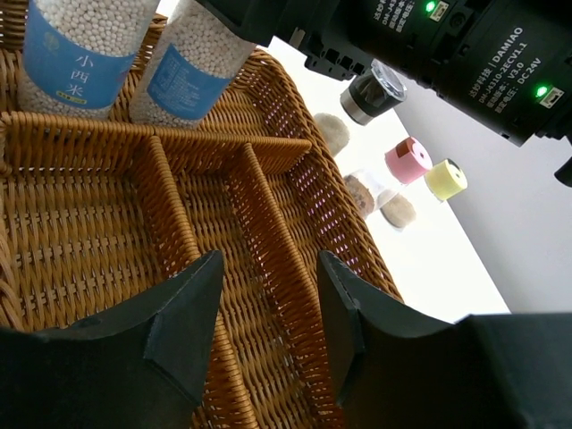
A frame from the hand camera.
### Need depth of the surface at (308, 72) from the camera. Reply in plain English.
Its depth is about 57.0 centimetres.

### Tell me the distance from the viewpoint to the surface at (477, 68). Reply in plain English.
The surface at (477, 68) sits about 14.9 centimetres away.

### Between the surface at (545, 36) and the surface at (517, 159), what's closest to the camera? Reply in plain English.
I'd say the surface at (545, 36).

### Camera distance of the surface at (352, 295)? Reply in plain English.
Roughly 9.2 centimetres from the viewpoint.

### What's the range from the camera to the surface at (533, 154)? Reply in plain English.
The surface at (533, 154) sits about 62.3 centimetres away.

